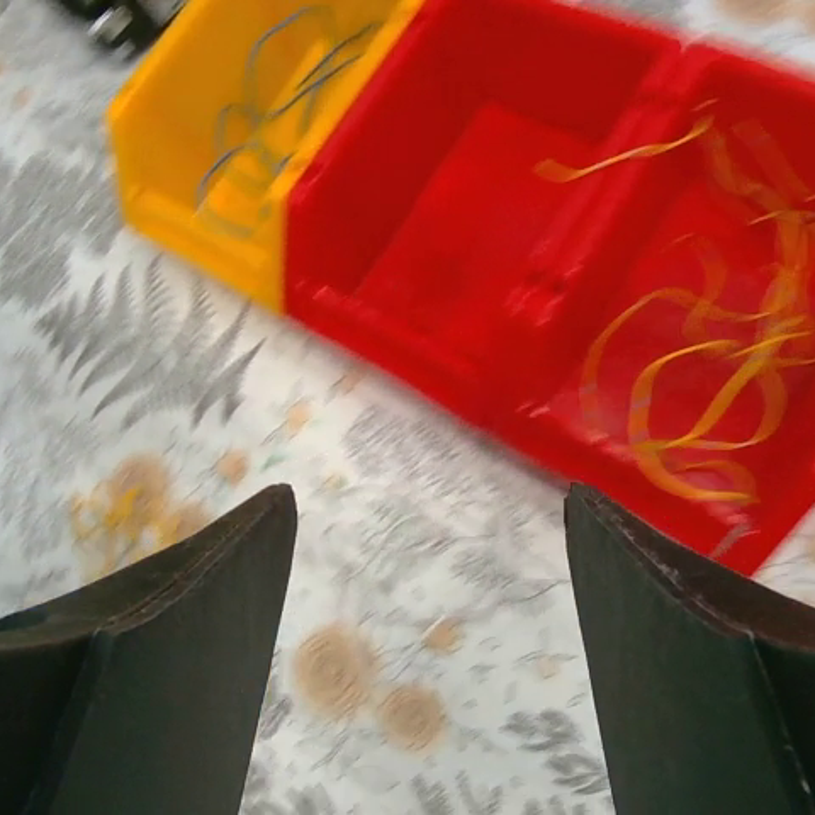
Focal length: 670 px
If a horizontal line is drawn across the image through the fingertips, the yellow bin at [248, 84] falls above it.
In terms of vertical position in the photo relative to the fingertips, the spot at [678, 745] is further down.
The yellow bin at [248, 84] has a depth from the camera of 14.9in.
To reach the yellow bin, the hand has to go left.
